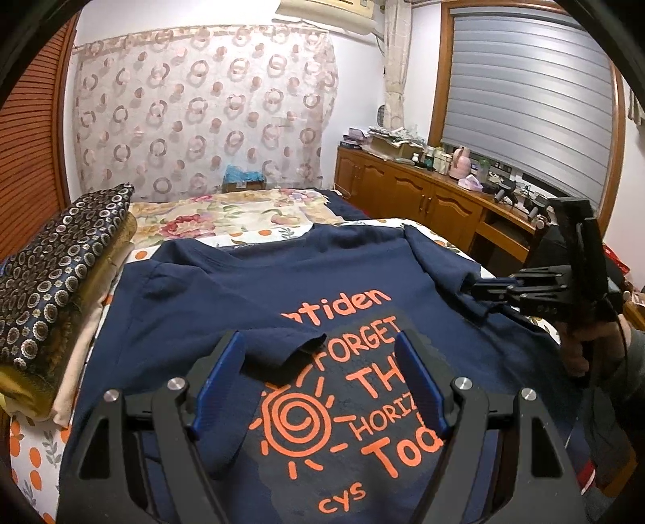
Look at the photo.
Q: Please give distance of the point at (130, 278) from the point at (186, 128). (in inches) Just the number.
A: 74
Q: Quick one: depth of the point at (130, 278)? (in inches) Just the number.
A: 8
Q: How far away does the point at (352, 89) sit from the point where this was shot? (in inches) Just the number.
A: 74
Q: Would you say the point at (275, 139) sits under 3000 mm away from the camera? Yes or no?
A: yes
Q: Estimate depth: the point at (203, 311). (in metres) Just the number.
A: 0.22
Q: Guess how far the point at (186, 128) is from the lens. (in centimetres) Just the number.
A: 150
